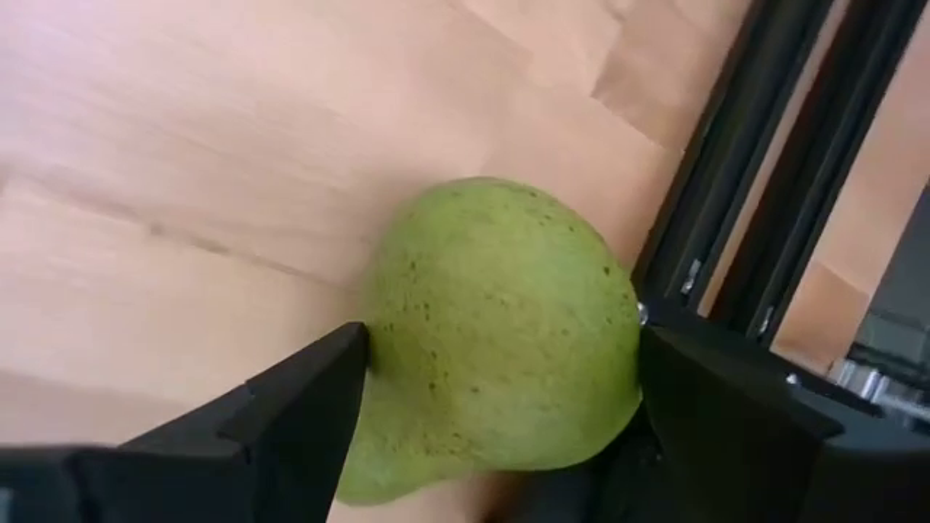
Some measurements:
**When the green pear at <500, 342> and the black frame rail at <727, 160> are slid together sideways, which edge of the green pear at <500, 342> makes contact, right or left?**
right

**If the gripper must avoid moving toward the black frame rail at <727, 160>, should it shift left or right in the camera image?**
left

**If rows were numbered upward starting from the bottom edge, which of the black frame rail at <727, 160> or the green pear at <500, 342> would be in a higher-numbered row?**
the black frame rail

